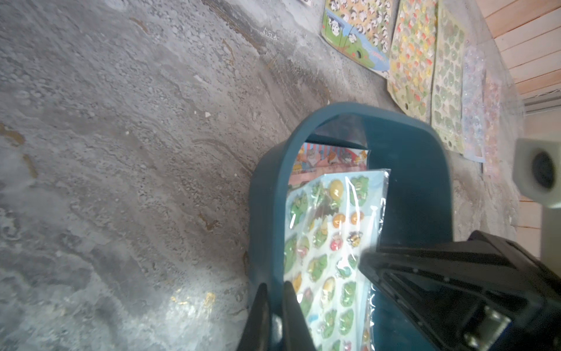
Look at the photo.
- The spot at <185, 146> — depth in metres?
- About 0.122 m.
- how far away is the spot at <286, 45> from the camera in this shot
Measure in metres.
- About 0.159 m.
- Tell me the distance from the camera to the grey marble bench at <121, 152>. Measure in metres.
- About 0.107 m.
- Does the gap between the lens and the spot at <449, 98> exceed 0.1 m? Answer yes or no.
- Yes.
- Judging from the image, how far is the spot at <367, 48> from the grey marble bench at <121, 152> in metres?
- About 0.232 m.
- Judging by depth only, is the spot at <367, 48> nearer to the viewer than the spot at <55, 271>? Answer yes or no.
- No.
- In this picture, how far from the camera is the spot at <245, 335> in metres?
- About 0.065 m.
